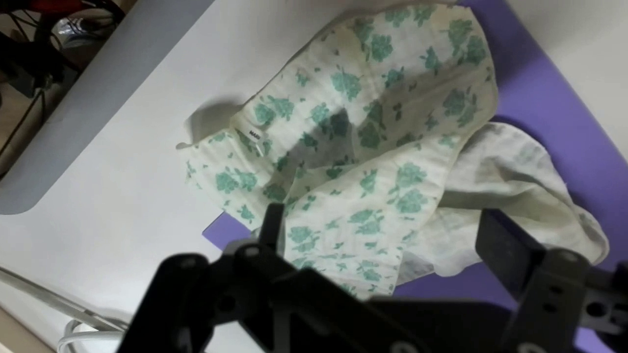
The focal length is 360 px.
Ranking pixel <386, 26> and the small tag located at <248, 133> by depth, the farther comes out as the small tag located at <248, 133>.
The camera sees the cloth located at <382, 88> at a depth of 0.210 m.
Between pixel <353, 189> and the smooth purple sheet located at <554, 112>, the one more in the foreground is pixel <353, 189>.
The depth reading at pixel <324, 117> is 0.230 m.
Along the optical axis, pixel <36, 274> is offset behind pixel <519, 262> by 0.223 m.
